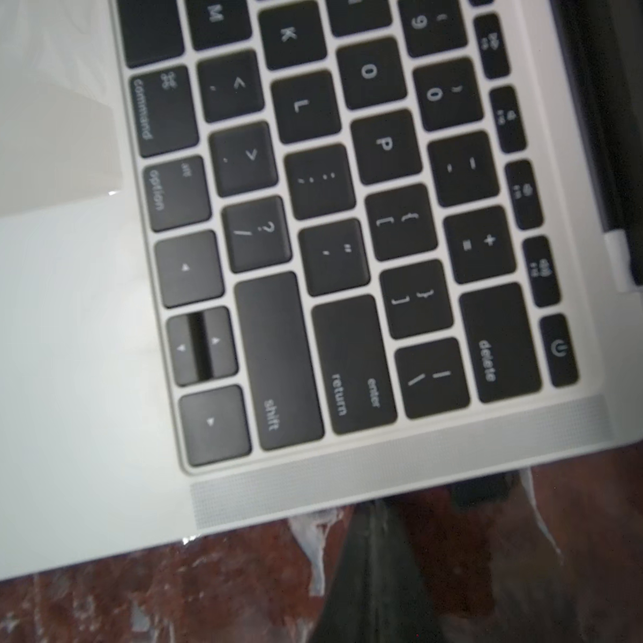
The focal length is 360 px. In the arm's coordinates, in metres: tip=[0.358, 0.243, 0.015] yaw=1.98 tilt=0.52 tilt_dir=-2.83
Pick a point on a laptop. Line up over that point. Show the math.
Laptop: pixel (283, 258)
Going straight down, the gripper lands at: (375, 522)
Gap right in the image: about -0.025 m
Gap up in the image: about 0.064 m
Image right, in the arm's axes = (cos(yaw), sin(yaw)) = (cos(1.98), sin(1.98)) = (-0.398, 0.917)
Image up, in the arm's axes = (-sin(yaw), cos(yaw)) = (-0.917, -0.398)
Move = gap right * image right + gap up * image up = -0.025 * (-0.398, 0.917) + 0.064 * (-0.917, -0.398) = (-0.049, -0.048) m
New position = tip + move = (0.358, 0.243) + (-0.049, -0.048) = (0.309, 0.195) m
Length of the move = sqrt((-0.049)^2 + (-0.048)^2) = 0.069 m
Lined up before the move (within 0.02 m)? 0.069 >= 0.02, so no
